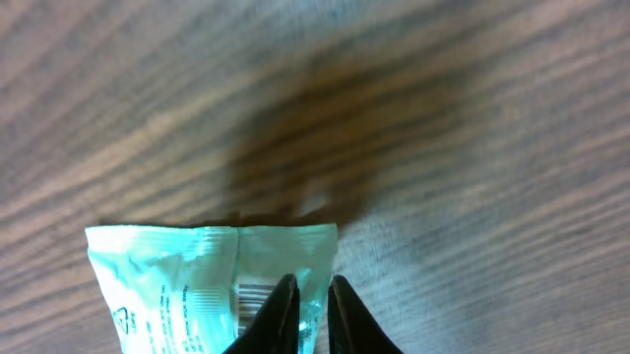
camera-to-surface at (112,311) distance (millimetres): 117
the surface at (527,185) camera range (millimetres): 99
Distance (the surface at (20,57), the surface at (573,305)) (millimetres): 200
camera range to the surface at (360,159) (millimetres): 99
